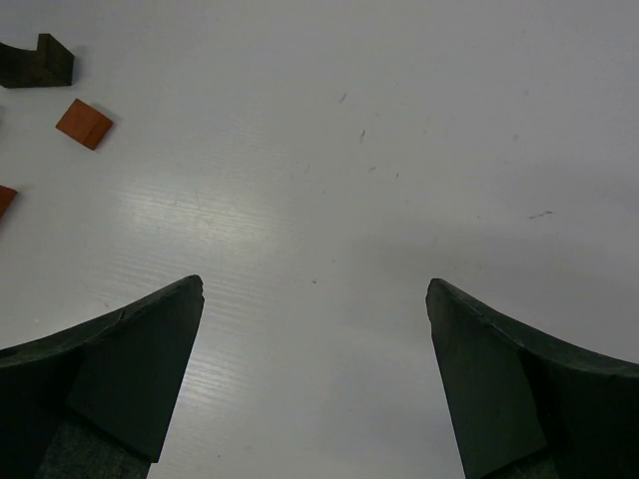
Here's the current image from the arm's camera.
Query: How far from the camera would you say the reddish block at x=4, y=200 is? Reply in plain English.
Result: The camera sees the reddish block at x=4, y=200 at a depth of 31.4 centimeters.
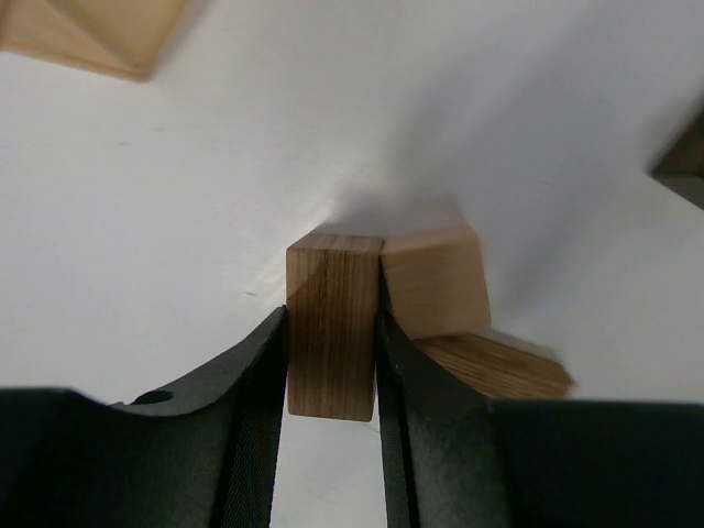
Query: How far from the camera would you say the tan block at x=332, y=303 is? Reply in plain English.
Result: The camera sees the tan block at x=332, y=303 at a depth of 13.8 centimeters.
